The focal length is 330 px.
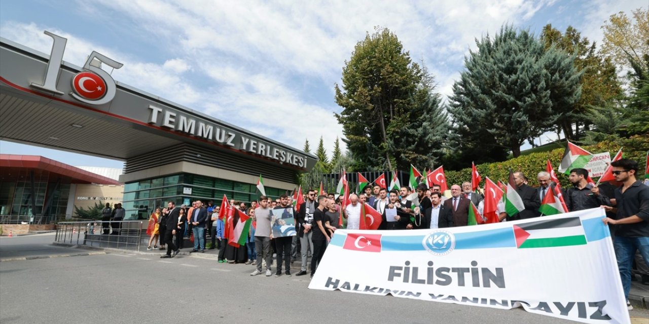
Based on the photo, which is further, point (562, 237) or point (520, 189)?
point (520, 189)

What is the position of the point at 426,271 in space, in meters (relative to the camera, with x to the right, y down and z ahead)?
(1.66, 1.79, 5.37)

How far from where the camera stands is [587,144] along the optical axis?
15023 mm

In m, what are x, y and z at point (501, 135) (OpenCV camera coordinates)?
(9.78, -1.47, 18.12)

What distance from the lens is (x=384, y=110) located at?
80.4 feet

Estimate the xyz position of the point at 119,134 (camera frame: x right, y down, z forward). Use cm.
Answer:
(-982, -133, 1577)

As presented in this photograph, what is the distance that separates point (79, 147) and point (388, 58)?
20.0m

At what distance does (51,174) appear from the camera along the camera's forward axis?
135ft

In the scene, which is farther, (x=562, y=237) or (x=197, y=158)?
(x=197, y=158)

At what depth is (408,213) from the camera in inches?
300

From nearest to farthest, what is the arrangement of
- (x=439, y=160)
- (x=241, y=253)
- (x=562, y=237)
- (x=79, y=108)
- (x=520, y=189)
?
(x=562, y=237) → (x=520, y=189) → (x=241, y=253) → (x=79, y=108) → (x=439, y=160)

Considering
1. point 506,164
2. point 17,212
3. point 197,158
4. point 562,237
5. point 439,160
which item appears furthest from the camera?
point 17,212

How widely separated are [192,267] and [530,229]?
27.0 ft

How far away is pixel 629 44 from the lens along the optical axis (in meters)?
25.0

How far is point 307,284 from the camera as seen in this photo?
670cm

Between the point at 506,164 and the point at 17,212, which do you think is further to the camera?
the point at 17,212

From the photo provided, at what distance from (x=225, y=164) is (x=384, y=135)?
11.3m

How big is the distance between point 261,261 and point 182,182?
421 inches

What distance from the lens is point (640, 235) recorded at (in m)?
4.27

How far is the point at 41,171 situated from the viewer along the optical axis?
3922cm

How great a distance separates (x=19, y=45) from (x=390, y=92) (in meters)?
20.0

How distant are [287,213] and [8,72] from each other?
1055cm

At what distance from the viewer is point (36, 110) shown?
41.7 feet
